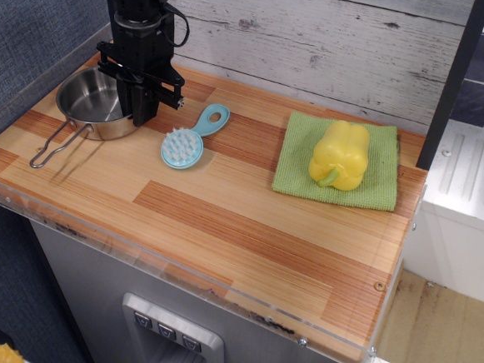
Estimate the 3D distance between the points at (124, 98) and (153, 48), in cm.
6.1
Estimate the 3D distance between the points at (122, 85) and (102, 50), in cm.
3.8
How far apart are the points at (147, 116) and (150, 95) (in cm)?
3.3
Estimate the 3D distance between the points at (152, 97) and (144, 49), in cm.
5.1
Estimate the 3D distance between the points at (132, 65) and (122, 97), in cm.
4.1
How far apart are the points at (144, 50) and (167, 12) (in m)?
0.04
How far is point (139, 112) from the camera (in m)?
0.48
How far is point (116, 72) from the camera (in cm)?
47.7
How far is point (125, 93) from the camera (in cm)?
48.1
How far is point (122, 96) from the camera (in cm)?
48.6
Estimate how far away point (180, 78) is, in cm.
45.1
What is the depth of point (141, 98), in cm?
47.0
